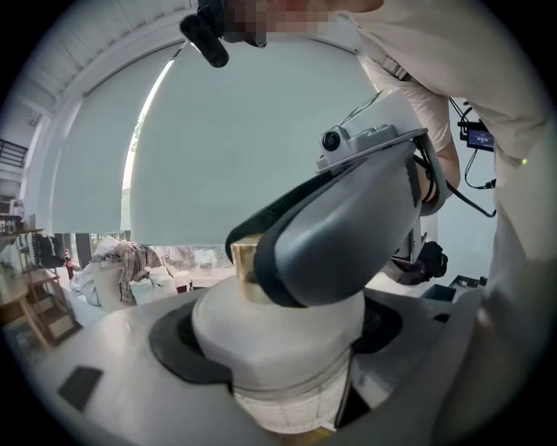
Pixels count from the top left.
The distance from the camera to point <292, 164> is 58.5 cm.
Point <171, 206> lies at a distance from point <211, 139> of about 36.2 cm.
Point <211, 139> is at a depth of 52.0 cm.
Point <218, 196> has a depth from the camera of 53.2 cm.
